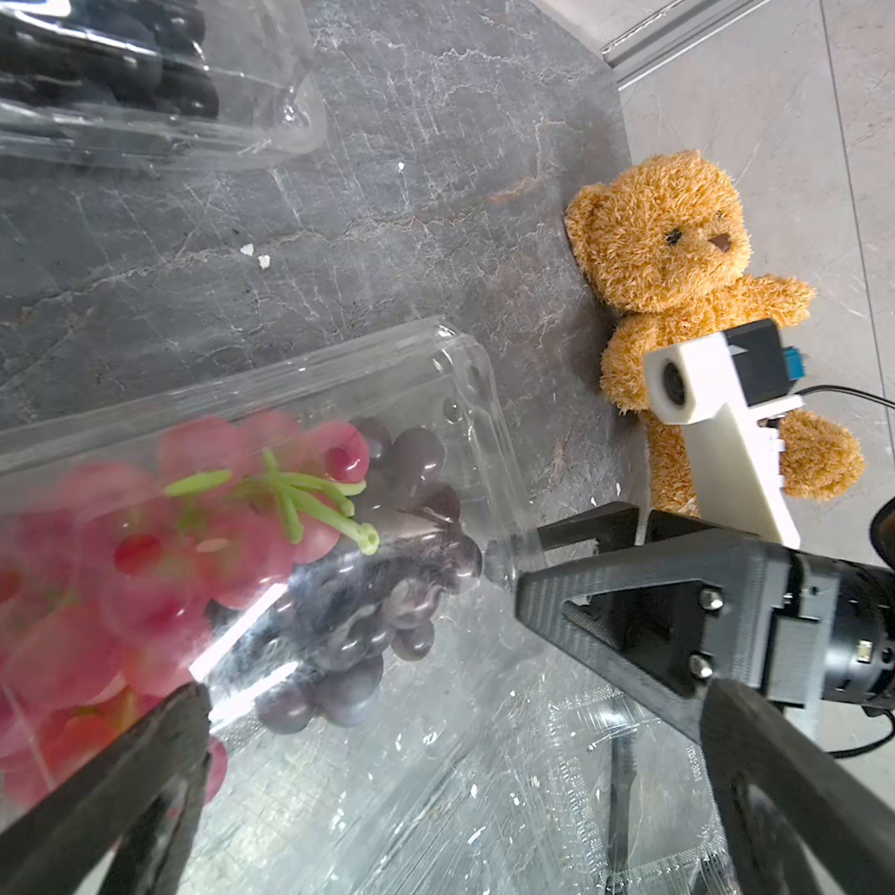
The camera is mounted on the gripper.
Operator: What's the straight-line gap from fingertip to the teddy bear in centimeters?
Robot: Roughly 36.4cm.
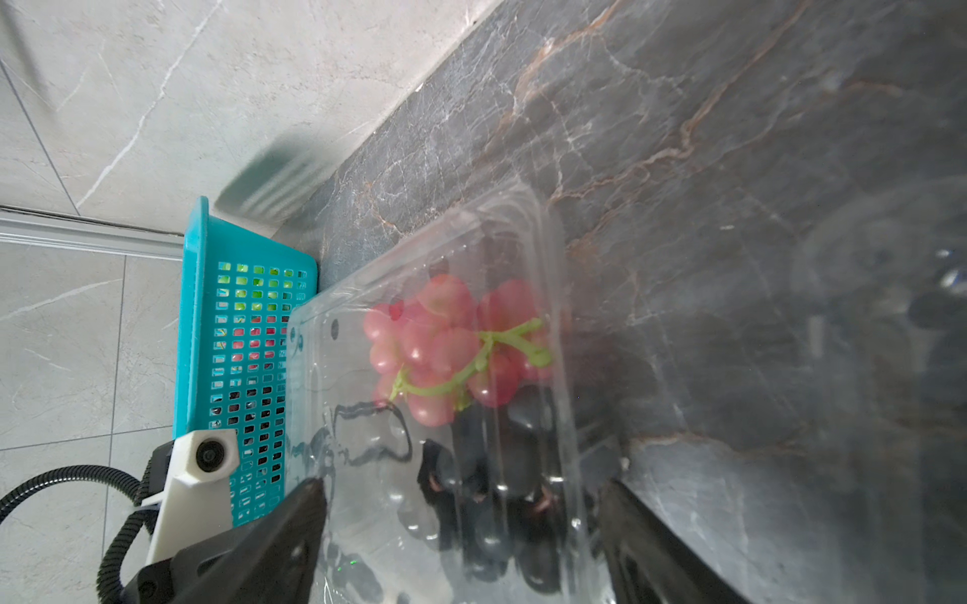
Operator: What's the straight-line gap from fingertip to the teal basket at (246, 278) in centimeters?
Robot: Roughly 29.2cm.
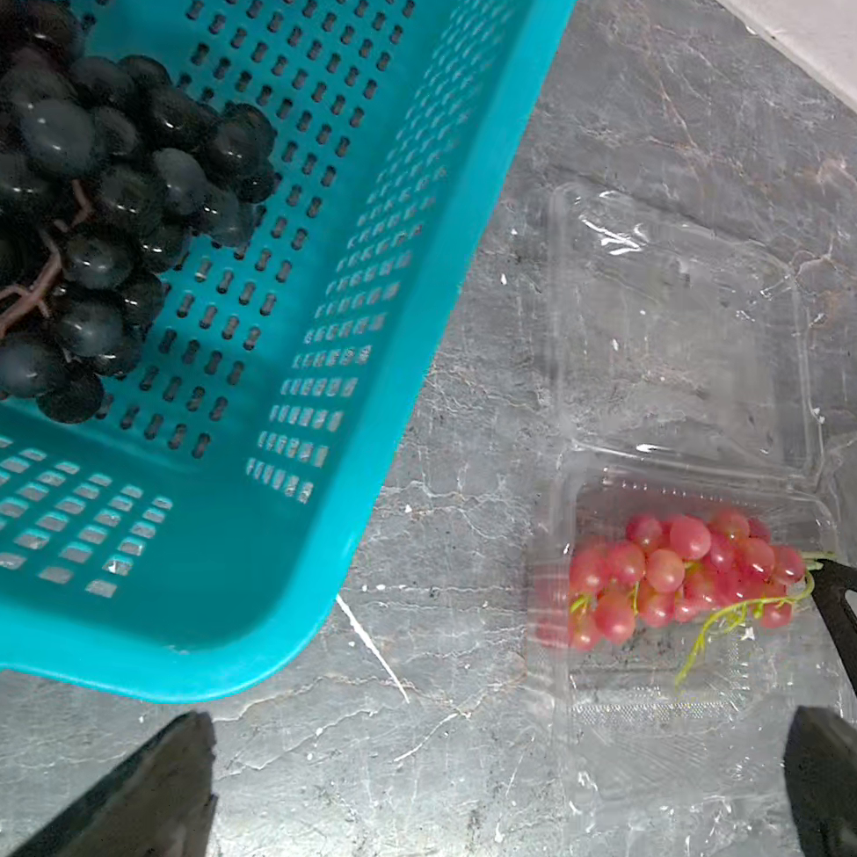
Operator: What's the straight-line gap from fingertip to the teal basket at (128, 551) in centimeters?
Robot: Roughly 13.4cm.
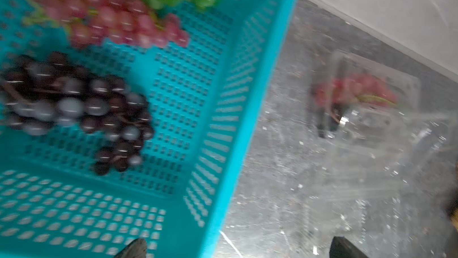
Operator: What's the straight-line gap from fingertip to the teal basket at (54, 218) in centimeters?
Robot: Roughly 18.6cm.
